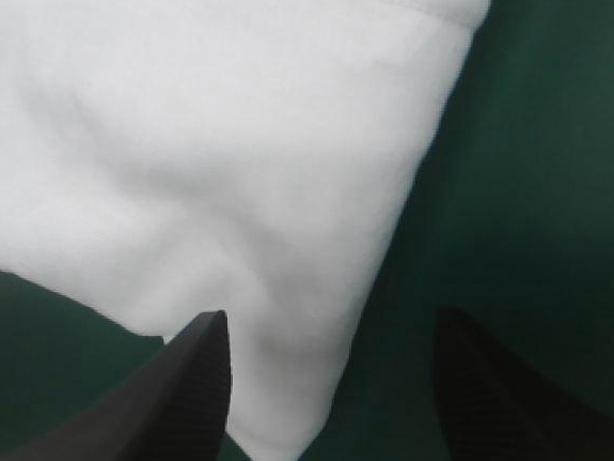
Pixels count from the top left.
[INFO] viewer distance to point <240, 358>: 163mm
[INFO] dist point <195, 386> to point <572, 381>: 82mm
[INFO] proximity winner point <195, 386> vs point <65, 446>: point <65, 446>
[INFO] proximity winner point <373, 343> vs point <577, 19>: point <577, 19>
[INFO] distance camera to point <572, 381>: 118mm
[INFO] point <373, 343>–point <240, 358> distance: 41mm
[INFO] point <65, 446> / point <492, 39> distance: 113mm
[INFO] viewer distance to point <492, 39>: 118mm
